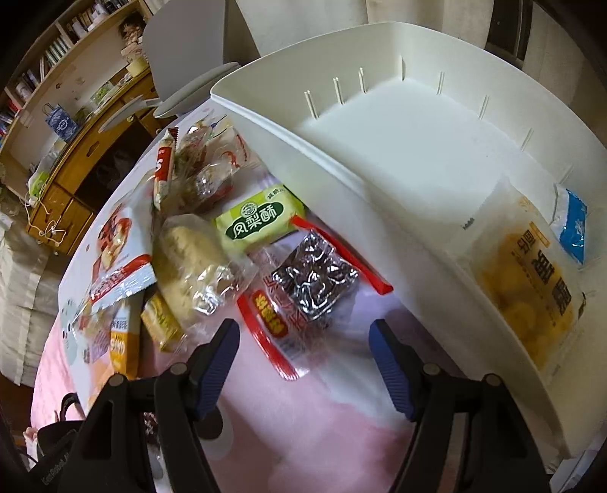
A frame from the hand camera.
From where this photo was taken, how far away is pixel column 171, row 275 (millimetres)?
143
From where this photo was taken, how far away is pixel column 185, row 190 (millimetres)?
170
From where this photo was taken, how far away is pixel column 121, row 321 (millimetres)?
157
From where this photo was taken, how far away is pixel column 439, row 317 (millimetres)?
86
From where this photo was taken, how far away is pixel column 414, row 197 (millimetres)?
156
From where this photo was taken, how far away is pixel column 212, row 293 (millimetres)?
134
